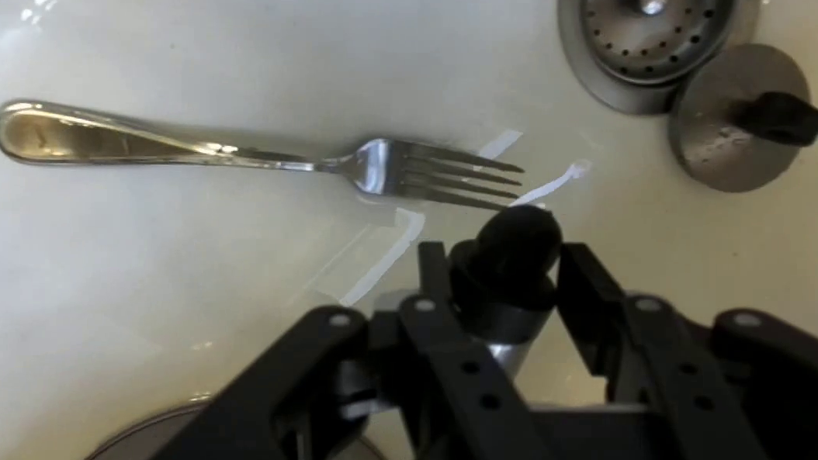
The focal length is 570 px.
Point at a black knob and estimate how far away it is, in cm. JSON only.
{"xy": [784, 119], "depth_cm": 25.6}
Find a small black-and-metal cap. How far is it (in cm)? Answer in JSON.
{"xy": [505, 299], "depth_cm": 16.0}
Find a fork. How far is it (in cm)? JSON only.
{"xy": [245, 158], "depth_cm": 24.4}
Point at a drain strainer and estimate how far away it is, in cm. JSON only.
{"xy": [653, 12], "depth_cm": 27.8}
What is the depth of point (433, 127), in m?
0.263
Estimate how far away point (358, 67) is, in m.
0.247
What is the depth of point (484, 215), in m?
0.281
